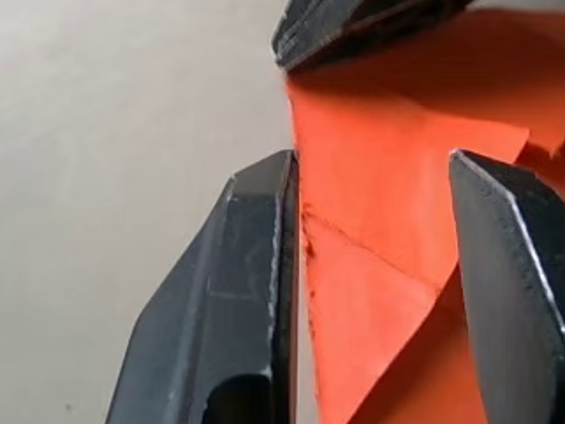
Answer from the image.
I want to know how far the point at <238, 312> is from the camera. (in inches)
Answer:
2.6 inches
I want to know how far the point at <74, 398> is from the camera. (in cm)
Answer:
12.9 centimetres
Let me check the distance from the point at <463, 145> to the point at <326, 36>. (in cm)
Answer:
3.7 centimetres
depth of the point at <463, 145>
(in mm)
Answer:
145 millimetres
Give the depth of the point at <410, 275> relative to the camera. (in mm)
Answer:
130 millimetres
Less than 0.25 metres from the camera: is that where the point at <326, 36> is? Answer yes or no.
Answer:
yes
